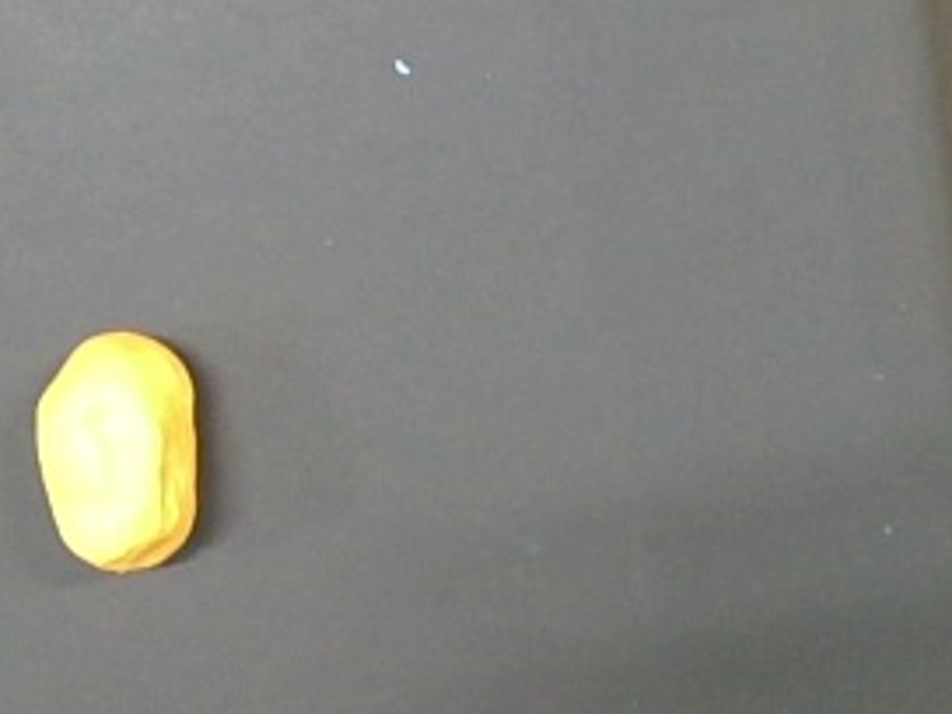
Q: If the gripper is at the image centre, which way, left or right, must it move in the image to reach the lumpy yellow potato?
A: Left
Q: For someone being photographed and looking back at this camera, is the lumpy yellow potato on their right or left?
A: Right
